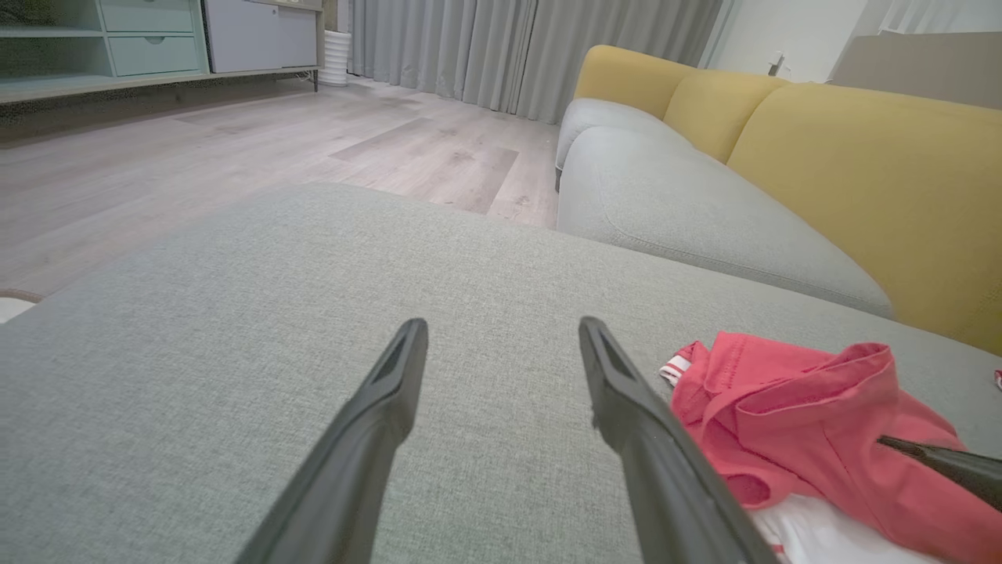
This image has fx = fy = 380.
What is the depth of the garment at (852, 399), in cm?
19.9
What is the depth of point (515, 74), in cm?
330.9
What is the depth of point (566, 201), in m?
1.031
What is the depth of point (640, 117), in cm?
202.0
